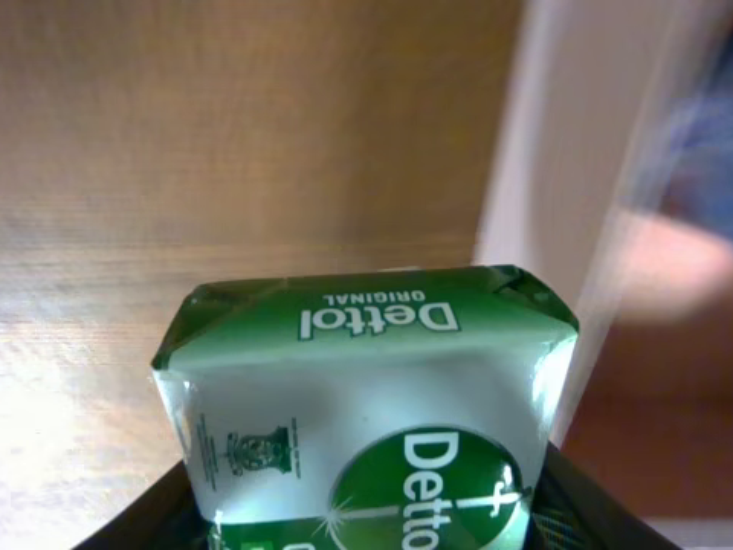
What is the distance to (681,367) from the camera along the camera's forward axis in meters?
0.249

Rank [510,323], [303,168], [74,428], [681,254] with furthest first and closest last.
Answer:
[74,428] → [681,254] → [303,168] → [510,323]

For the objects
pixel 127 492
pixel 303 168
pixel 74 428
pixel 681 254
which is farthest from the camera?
pixel 127 492

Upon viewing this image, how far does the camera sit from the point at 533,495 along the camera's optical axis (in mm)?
74

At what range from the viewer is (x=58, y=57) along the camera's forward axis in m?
0.172

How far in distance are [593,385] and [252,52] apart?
0.722ft

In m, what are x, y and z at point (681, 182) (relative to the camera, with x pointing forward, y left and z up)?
(0.194, -0.127, 0.037)

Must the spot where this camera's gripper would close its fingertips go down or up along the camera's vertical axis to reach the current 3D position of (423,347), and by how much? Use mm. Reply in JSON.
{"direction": "up", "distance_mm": 25}

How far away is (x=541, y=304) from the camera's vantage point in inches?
2.55

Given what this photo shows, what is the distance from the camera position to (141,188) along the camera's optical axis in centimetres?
19.5

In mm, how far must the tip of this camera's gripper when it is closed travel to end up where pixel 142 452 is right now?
209

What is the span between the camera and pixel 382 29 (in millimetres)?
174

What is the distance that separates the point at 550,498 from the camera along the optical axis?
0.069 m

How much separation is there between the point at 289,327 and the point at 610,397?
24.2cm

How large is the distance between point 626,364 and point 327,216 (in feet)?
0.551

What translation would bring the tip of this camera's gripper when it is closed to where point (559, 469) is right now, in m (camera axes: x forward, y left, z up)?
(-0.023, -0.027, 0.005)

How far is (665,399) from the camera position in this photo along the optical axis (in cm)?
25.7

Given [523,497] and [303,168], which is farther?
[303,168]

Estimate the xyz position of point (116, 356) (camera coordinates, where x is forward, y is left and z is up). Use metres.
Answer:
(0.230, 0.115, -0.038)

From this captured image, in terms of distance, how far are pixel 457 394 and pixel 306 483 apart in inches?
0.92

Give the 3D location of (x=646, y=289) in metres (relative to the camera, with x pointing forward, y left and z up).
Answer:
(0.227, -0.131, -0.007)

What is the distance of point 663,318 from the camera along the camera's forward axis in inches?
9.24

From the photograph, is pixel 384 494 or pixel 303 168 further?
pixel 303 168

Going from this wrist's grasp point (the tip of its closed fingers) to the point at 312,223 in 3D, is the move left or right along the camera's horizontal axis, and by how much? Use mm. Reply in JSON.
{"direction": "left", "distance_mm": 24}

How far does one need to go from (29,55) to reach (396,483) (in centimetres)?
19.0

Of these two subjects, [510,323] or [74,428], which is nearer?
[510,323]
